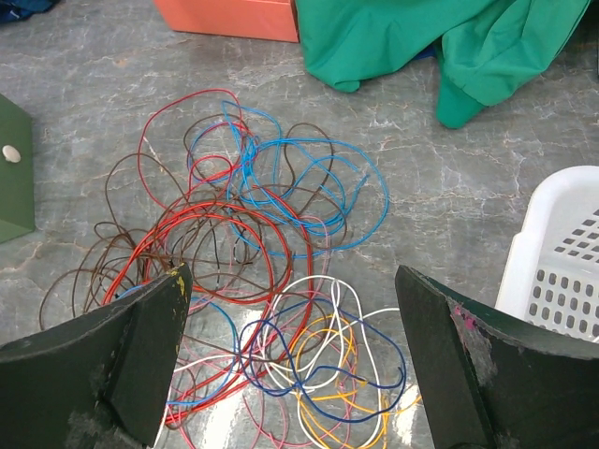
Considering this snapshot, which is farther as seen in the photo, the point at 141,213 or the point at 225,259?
the point at 141,213

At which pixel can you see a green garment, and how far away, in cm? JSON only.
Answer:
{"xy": [421, 37], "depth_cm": 37.6}

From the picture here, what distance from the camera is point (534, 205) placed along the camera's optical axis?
24.3 centimetres

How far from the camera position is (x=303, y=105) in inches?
16.78

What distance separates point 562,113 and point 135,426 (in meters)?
0.447

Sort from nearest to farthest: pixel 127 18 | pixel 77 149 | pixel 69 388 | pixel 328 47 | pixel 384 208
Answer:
pixel 69 388 → pixel 384 208 → pixel 328 47 → pixel 77 149 → pixel 127 18

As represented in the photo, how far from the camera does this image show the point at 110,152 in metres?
0.455

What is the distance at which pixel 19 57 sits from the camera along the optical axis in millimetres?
545

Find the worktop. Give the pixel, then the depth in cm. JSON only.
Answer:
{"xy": [440, 187], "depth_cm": 36.6}

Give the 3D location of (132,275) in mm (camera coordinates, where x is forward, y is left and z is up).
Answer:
(390, 177, -54)

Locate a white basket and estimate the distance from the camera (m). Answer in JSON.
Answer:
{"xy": [552, 271], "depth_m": 0.318}

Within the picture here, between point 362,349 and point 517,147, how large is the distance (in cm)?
25.3

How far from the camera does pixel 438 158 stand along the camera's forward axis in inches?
14.82

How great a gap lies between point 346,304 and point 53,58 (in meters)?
0.547

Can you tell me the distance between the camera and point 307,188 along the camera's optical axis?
39.1 cm

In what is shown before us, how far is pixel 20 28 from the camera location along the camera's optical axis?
0.566 metres

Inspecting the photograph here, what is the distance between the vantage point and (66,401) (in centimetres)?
6.9

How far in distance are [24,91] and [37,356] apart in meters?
0.609

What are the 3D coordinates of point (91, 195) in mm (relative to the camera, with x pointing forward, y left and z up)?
(439, 250, 37)

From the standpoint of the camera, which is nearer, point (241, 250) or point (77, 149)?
point (241, 250)
